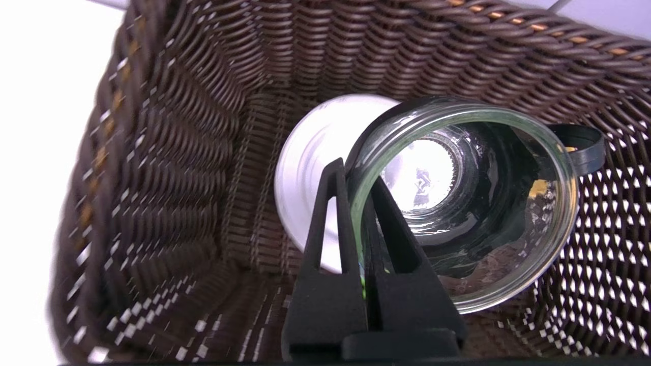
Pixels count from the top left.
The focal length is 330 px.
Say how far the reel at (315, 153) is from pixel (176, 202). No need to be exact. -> Close to 83mm.
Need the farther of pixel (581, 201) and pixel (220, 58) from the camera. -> Probably pixel (581, 201).
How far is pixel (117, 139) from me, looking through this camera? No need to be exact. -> Around 133mm.
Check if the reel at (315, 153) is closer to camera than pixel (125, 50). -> No.
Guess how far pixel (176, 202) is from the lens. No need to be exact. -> Depth: 175mm.
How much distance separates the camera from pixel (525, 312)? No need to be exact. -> That's 230mm.
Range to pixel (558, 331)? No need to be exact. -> The depth is 211mm.
